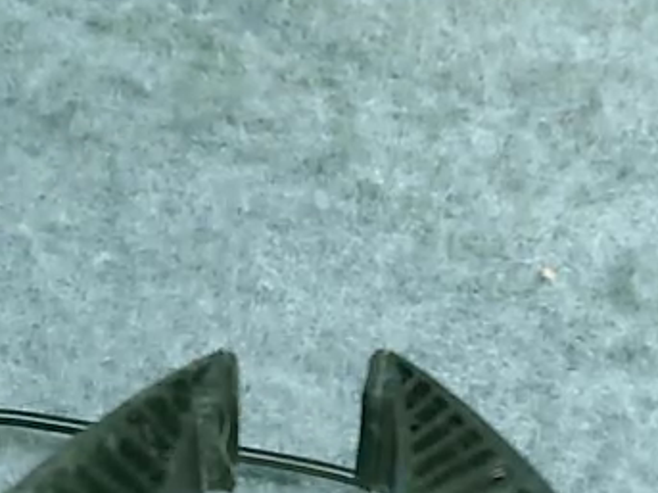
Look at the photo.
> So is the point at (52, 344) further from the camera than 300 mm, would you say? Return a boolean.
false
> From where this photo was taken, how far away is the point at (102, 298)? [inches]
The point at (102, 298) sits 7.2 in from the camera.
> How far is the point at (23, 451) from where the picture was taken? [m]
In this image, the depth of the point at (23, 451) is roughly 0.182 m.
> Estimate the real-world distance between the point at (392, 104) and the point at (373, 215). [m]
The straight-line distance between the point at (392, 104) and the point at (373, 215) is 0.025 m.
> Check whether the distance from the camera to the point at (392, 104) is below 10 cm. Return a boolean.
false
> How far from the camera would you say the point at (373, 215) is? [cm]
The distance between the lens and the point at (373, 215) is 19.0 cm.
